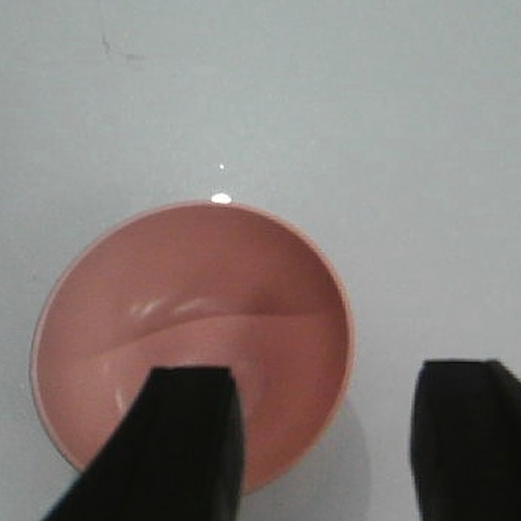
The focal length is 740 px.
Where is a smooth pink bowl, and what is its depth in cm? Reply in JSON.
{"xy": [198, 283], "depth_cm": 36.1}
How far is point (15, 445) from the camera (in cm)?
34.4
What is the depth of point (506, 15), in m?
0.493
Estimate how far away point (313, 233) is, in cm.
40.5
